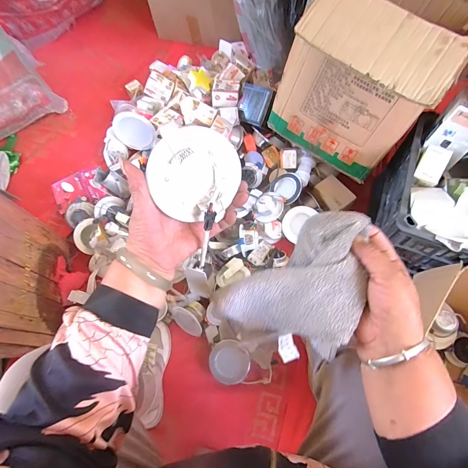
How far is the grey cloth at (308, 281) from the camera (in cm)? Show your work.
Endpoints: (213, 300), (366, 300)
Actual size ≈ 16.9 cm
Size in the image = 366 - 213 = 153 px
Focal length ≈ 290 px
Distance = focal length × actual size / size in the image = 290 × 16.9 / 153 = 32.0 cm
